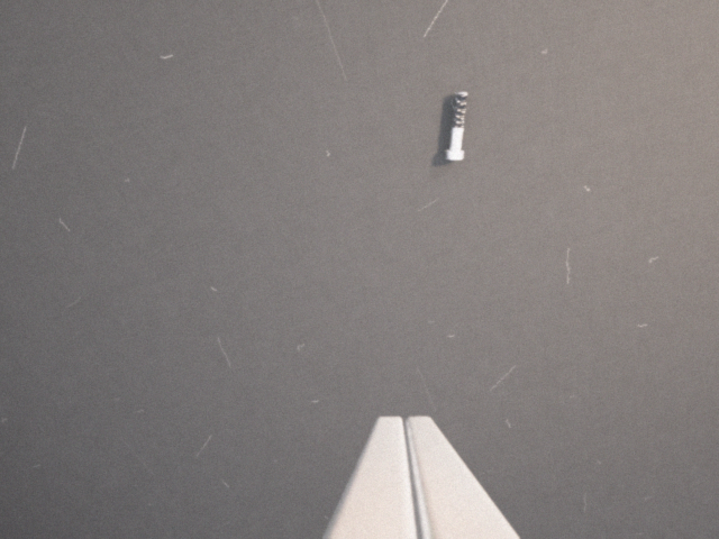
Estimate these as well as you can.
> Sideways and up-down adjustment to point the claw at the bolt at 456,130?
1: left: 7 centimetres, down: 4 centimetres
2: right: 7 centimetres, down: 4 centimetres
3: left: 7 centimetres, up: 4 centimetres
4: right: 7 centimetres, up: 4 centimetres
4
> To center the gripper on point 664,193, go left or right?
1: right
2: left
1
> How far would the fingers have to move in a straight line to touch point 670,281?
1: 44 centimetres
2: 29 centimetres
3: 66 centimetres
1
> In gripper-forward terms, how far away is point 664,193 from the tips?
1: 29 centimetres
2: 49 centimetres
1
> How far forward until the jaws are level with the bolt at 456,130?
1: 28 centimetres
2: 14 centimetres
1
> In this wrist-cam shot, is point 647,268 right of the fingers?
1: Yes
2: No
1
